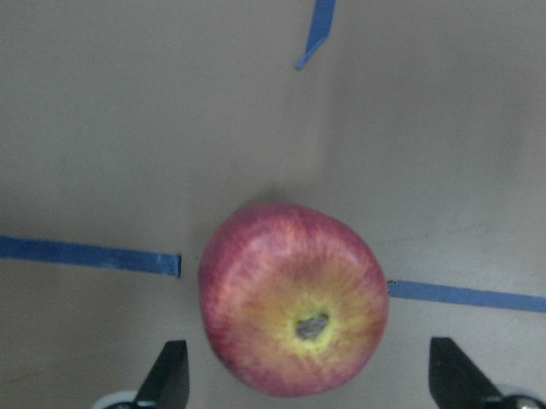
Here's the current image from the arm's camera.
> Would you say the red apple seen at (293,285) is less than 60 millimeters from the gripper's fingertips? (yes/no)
yes
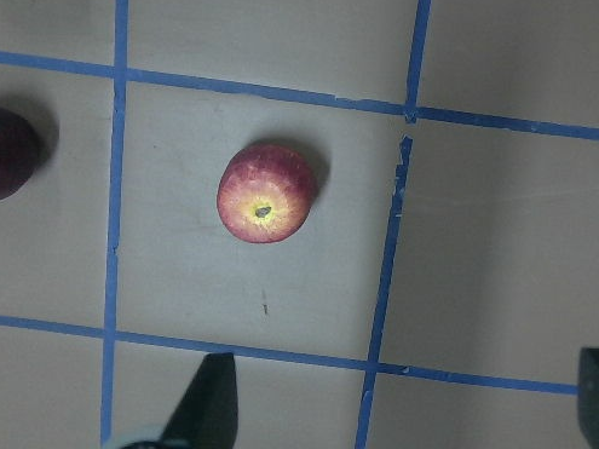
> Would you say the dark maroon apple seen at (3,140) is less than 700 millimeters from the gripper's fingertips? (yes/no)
yes
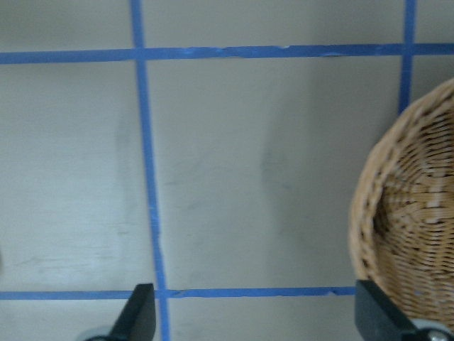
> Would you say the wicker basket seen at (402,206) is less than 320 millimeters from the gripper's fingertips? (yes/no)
yes
